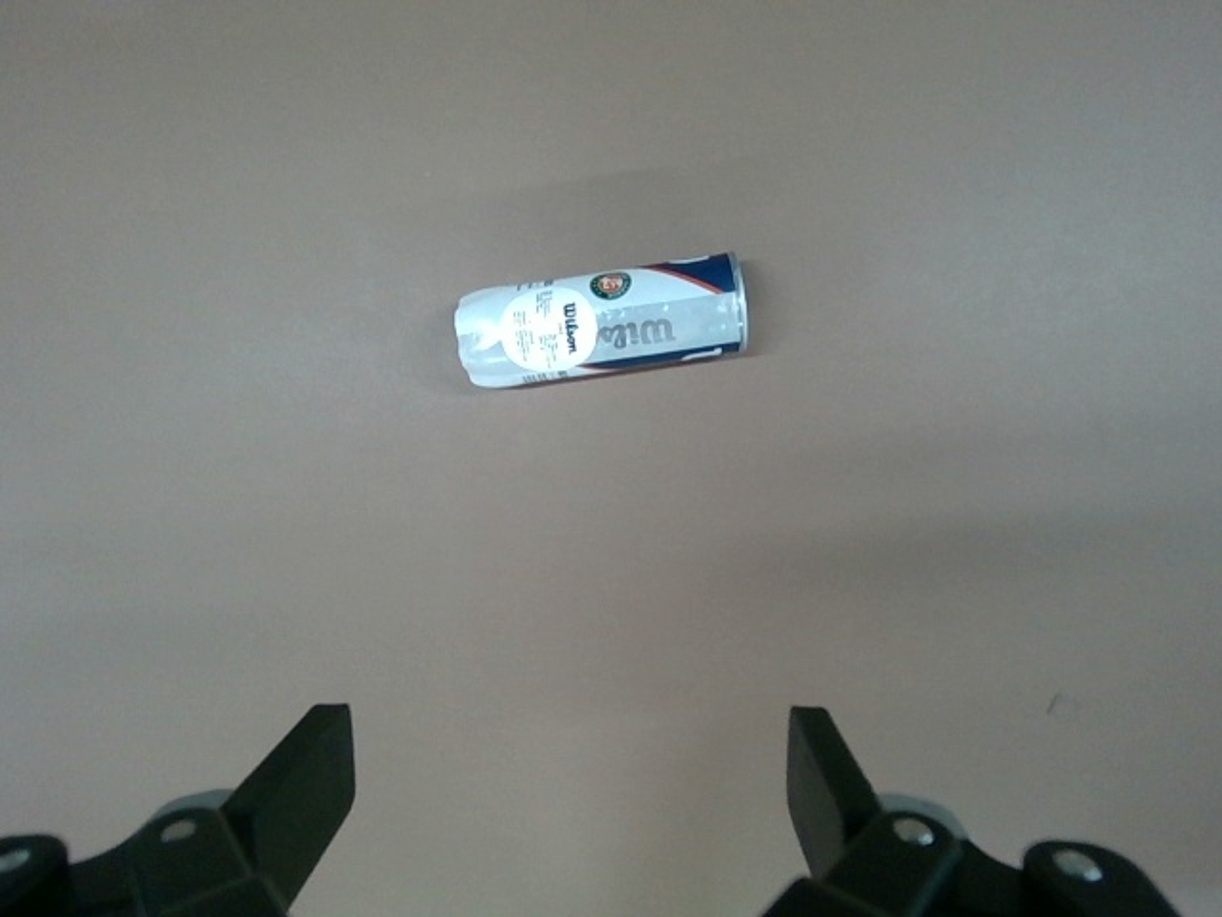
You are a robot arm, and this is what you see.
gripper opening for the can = 6.7 cm
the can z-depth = 52.8 cm
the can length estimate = 20.9 cm
